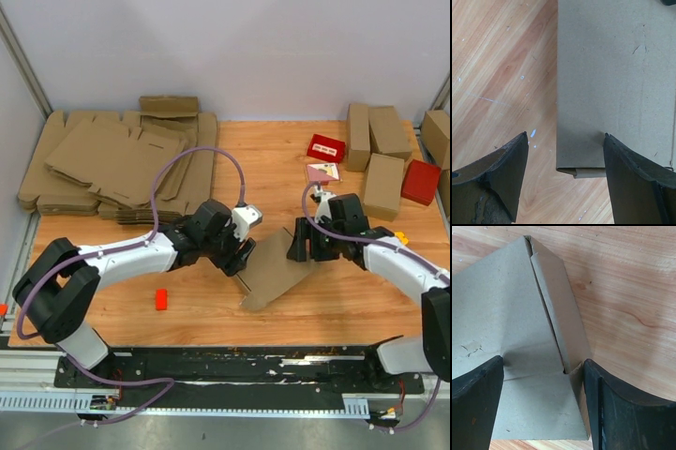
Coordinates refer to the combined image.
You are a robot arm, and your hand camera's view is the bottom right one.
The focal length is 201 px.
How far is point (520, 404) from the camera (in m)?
0.15
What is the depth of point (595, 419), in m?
0.10
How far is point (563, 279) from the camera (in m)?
0.16
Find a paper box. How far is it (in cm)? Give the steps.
Pixel: (472, 328)
Edges: (462, 270), (545, 439)
Apparent size = sqrt((545 - 462)^2 + (439 - 270)^2) = 188 px
Actual size: about 14.0 cm
Depth = focal length * actual size / apparent size = 201 * 14.0 / 188 = 15.0 cm
